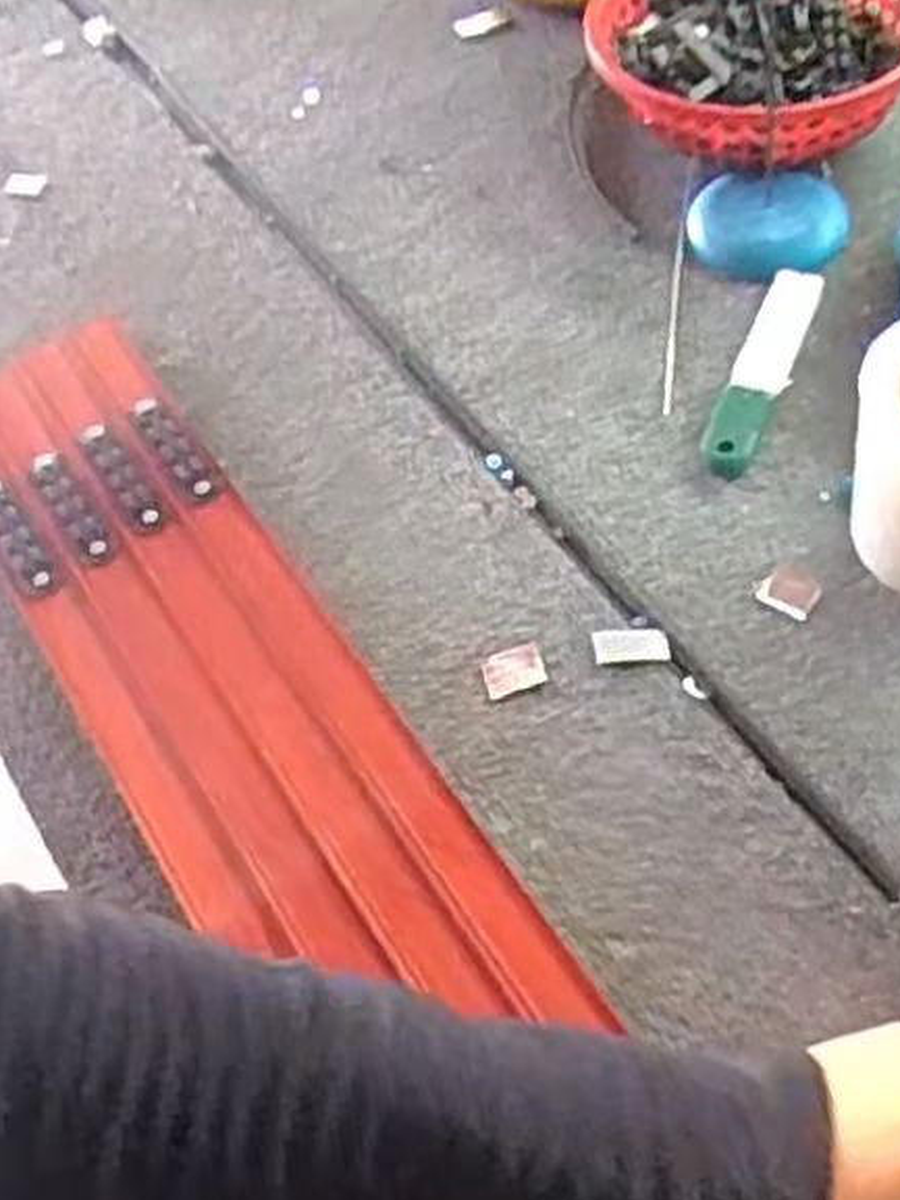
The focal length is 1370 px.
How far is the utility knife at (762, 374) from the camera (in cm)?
68.0
